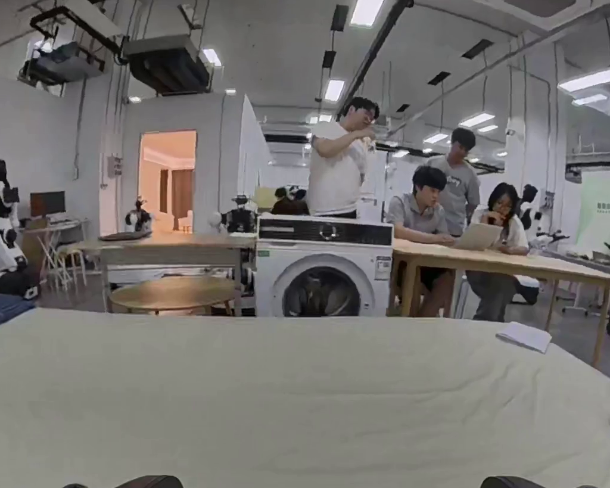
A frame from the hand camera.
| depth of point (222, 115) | 6.03 metres |
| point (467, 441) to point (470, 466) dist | 0.06 metres |
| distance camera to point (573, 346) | 2.27 metres |
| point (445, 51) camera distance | 7.00 metres |
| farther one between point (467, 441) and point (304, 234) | point (304, 234) |
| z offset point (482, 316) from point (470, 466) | 1.81 metres |
